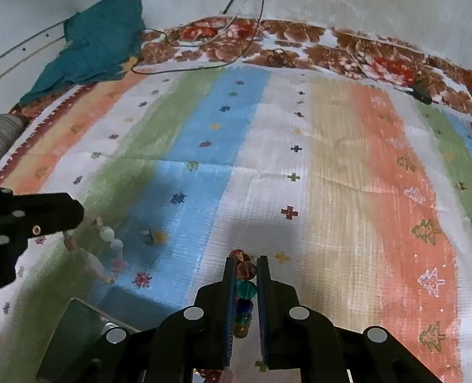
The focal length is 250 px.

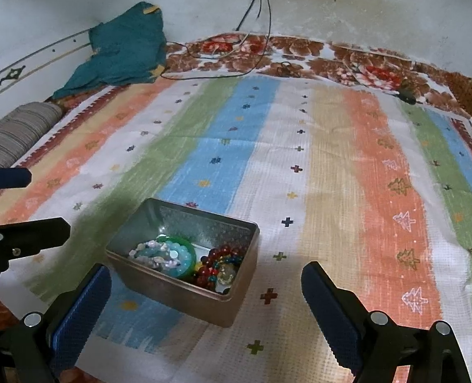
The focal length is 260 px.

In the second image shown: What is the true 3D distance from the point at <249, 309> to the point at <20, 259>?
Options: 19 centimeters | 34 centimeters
34 centimeters
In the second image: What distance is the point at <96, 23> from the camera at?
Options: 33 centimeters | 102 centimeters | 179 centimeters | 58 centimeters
102 centimeters
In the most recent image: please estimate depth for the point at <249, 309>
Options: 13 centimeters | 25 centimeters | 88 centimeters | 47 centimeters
25 centimeters
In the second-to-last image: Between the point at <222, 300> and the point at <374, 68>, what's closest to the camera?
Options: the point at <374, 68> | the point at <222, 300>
the point at <222, 300>
